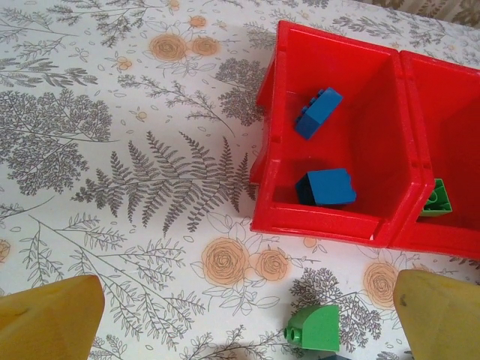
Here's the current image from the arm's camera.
- If you crop this photo from the top edge downward, is the green block at (437,205) the last of the two to be cut away, compared with the blue brick at (322,106)?
= yes
- Would moving the gripper leftward in the image take it from the green block at (437,205) toward the blue brick at (322,106)?
= yes
- If the gripper's shell got scuffed by the green block at (437,205), which side, left or right in the camera's view, would the scuff most likely be on?
= right
